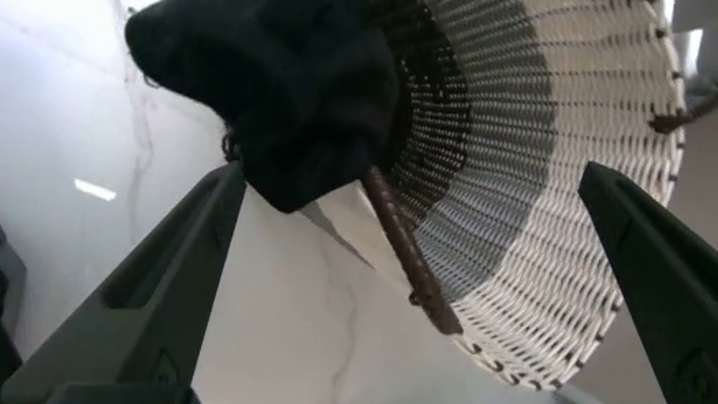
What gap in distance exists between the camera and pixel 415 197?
65.7 cm

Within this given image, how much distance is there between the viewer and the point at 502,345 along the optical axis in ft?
1.389

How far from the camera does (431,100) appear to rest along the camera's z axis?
0.635m

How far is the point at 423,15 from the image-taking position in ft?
1.807
